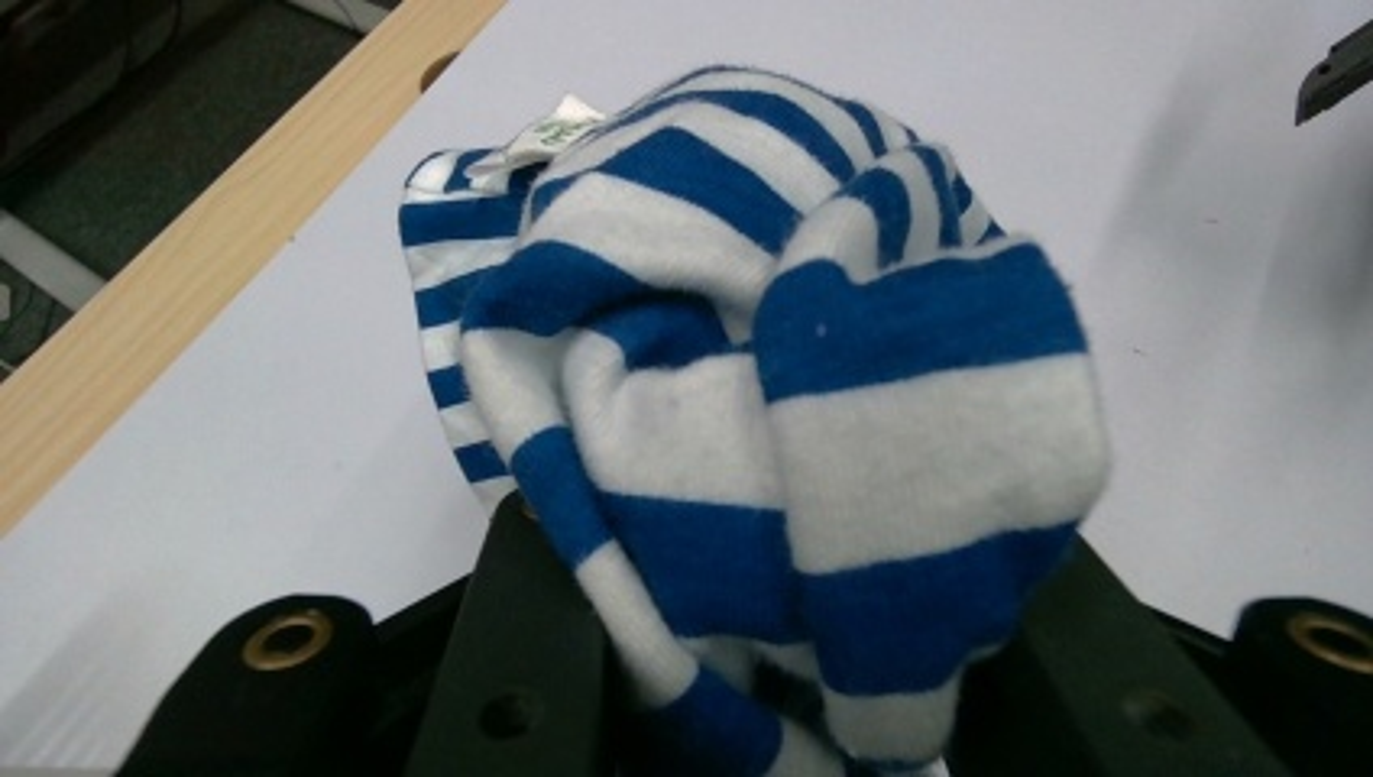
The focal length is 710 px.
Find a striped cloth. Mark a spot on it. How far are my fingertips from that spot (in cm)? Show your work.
Where the fingertips would meet: pixel (746, 435), depth ≈ 11.4 cm
Striped cloth: pixel (746, 448), depth ≈ 6.1 cm
Ahead = object depth - fingertip depth = 6.1 - 11.4 = -5.3 cm
Right of the fingertips ≈ -0.4 cm
Down from the fingertips ≈ -0.2 cm
Straight-line distance = √(ahead² + right² + down²) = √((-5.3)² + (-0.4)² + (-0.2)²) = 5.3 cm
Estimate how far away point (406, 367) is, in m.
0.31
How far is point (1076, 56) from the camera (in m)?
0.35
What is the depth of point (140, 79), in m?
1.44
